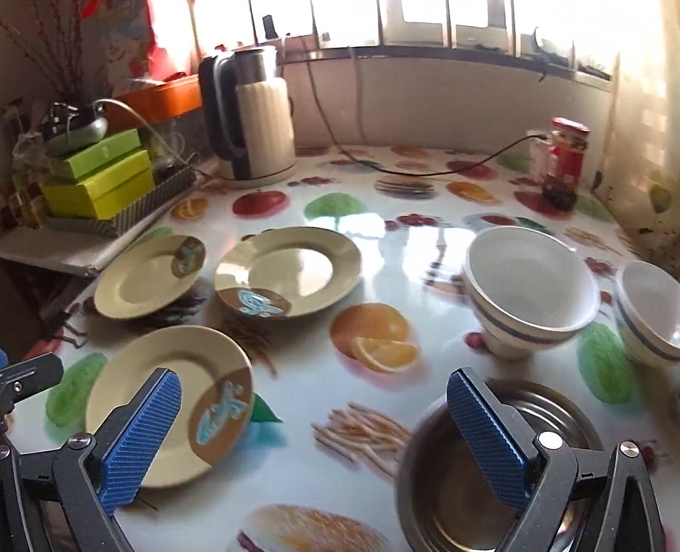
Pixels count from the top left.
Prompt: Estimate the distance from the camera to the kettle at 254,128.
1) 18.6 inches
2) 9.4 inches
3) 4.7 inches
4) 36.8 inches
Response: 1)

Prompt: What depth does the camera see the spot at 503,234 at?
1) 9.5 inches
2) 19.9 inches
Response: 1)

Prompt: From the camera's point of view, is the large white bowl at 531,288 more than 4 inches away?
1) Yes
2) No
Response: 1)

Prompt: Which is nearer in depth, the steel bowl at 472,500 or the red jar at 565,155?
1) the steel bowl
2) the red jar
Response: 1)

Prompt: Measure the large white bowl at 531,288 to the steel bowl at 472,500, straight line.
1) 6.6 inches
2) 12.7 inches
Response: 1)

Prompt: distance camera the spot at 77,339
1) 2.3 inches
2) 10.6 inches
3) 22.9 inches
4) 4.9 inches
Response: 2)

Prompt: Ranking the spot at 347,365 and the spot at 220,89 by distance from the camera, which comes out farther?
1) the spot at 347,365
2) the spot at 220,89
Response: 2)

